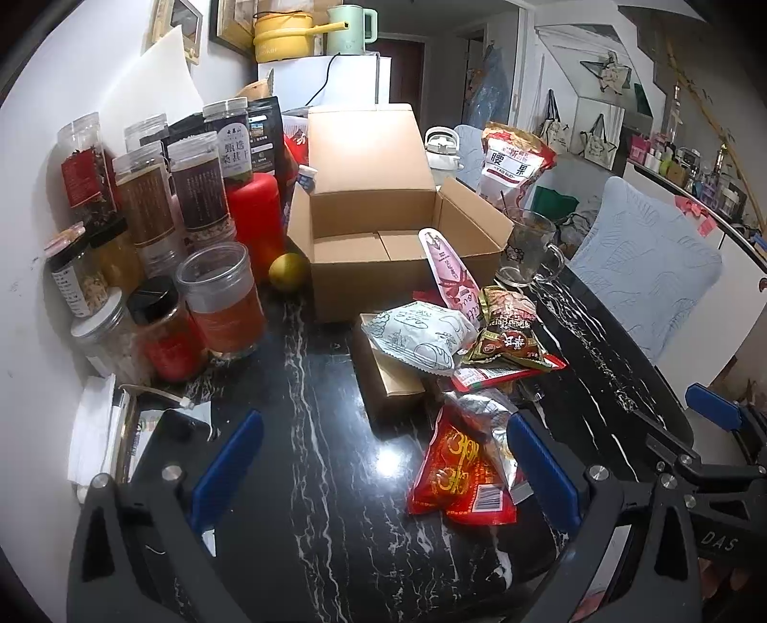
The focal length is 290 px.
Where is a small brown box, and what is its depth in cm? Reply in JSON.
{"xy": [392, 390], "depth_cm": 23.7}
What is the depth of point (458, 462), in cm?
20.6
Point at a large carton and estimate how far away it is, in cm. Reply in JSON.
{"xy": [355, 228], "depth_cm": 52.5}
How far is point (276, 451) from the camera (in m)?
0.24
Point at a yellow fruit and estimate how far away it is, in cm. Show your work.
Position in the image: (288, 271)
Endpoints: (271, 263), (305, 280)
Apparent span = √((305 - 271)² + (280 - 263)²) = 38 px
True span ≈ 5.1 cm
Depth = focal length · true span / apparent span = 290 · 5.1 / 38 = 38.9 cm
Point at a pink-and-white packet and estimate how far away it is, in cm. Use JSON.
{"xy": [459, 291], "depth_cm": 30.6}
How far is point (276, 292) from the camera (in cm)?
40.3
